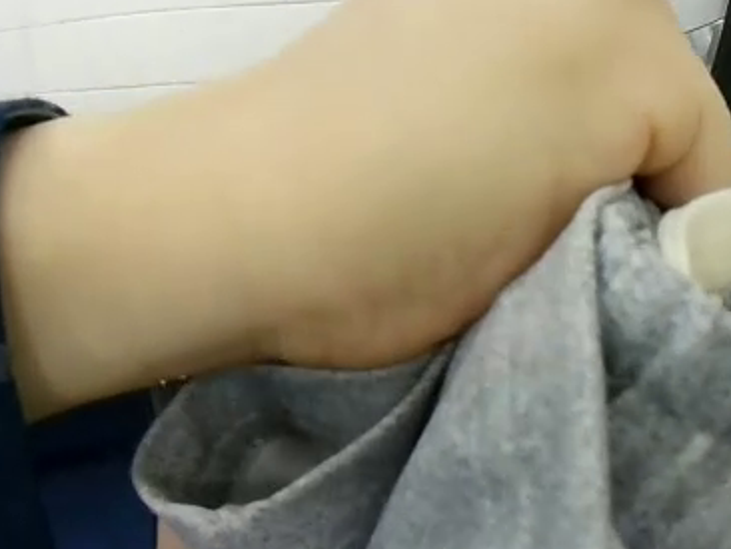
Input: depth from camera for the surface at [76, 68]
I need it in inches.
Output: 68.8 inches, roughly.
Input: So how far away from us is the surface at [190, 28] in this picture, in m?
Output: That's 1.660 metres.
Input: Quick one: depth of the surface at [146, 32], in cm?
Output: Estimated at 168.1 centimetres.
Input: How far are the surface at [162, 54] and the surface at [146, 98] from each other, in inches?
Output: 4.8 inches
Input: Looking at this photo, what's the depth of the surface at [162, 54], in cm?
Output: Approximately 169.5 centimetres.
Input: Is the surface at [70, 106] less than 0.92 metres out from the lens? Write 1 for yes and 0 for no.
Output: 0
